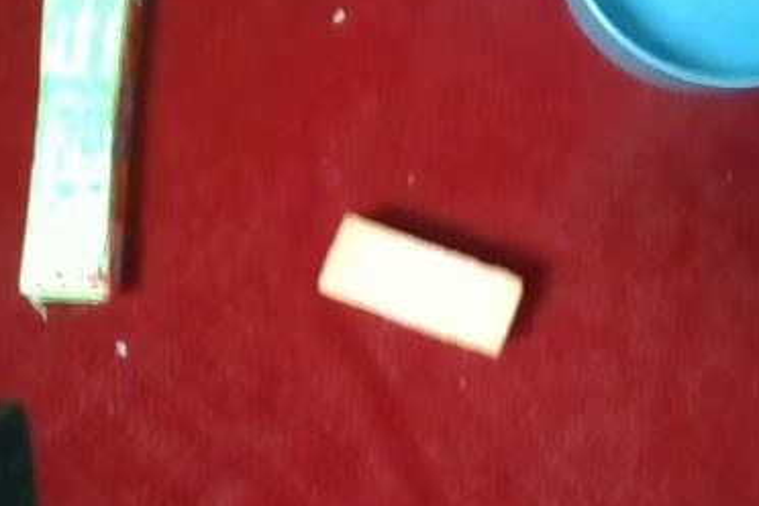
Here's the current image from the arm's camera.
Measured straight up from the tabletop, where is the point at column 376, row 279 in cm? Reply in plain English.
It's 3.3 cm up.
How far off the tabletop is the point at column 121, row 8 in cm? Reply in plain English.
It's 1.8 cm up.
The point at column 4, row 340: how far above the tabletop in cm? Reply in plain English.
Its height is 0.0 cm.
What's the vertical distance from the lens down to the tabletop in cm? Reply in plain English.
The camera is at 45.1 cm.
